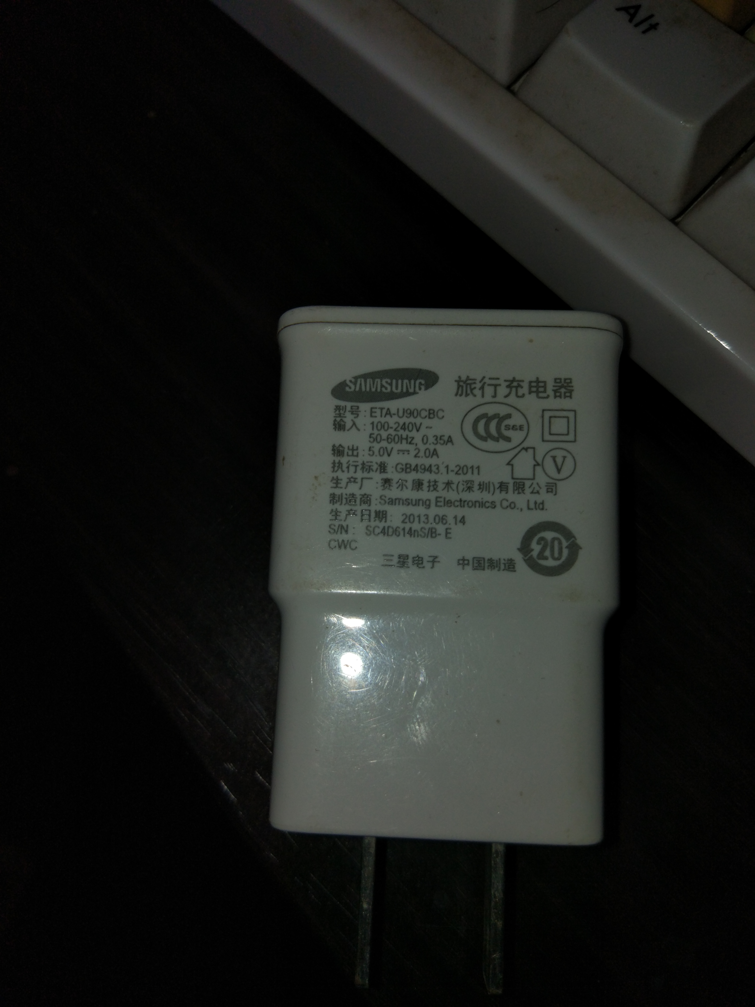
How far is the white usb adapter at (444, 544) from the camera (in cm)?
8.6
